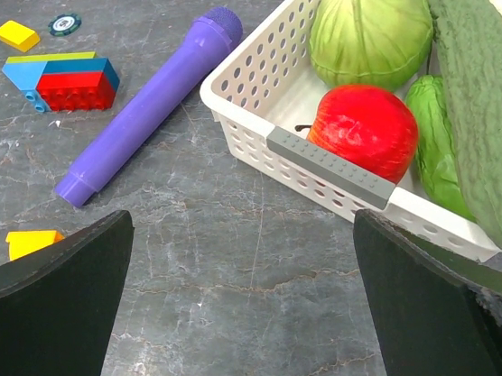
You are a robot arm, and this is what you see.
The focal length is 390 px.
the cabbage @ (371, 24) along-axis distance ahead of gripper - 18.6 centimetres
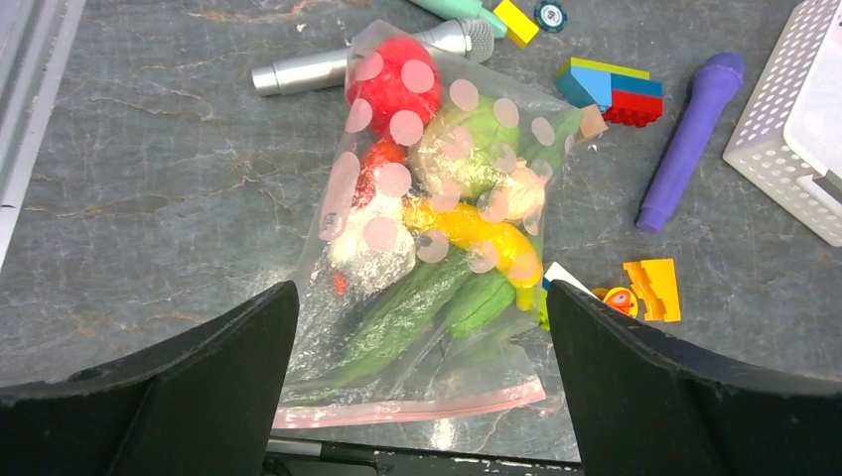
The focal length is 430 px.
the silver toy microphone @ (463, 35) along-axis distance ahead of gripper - 32.8 centimetres
